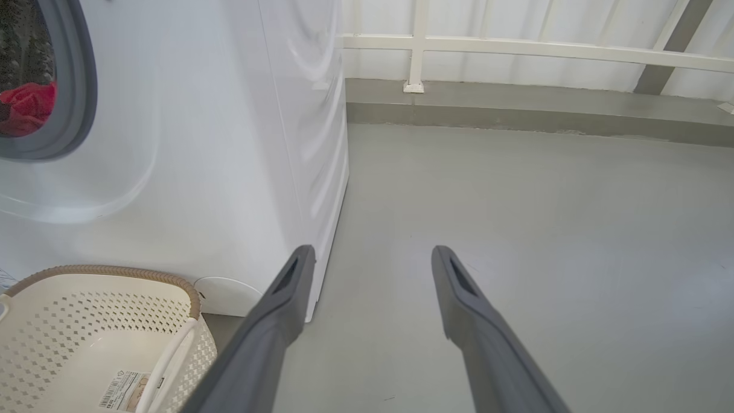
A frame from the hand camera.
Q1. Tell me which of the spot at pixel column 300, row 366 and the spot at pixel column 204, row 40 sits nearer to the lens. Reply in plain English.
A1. Of the spot at pixel column 300, row 366 and the spot at pixel column 204, row 40, the shallower in depth is the spot at pixel column 204, row 40.

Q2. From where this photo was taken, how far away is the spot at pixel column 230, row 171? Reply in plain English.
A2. The scene depth at the spot at pixel column 230, row 171 is 27.7 cm.

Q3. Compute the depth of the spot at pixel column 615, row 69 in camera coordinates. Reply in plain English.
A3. In camera coordinates, the spot at pixel column 615, row 69 has a depth of 113.2 cm.

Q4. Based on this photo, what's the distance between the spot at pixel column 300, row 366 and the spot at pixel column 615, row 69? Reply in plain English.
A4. The spot at pixel column 300, row 366 and the spot at pixel column 615, row 69 are 146.5 cm apart.

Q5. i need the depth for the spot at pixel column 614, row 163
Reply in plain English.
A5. The distance from the camera to the spot at pixel column 614, row 163 is 88.6 cm.

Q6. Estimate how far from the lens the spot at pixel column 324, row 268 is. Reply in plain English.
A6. The spot at pixel column 324, row 268 lies at roughly 55.2 cm from the camera.

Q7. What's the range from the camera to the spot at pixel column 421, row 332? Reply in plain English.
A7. The camera is separated from the spot at pixel column 421, row 332 by 47.8 cm.

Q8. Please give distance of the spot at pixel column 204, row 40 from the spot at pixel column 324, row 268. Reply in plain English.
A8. The vector from the spot at pixel column 204, row 40 to the spot at pixel column 324, row 268 has a length of 41.6 cm.

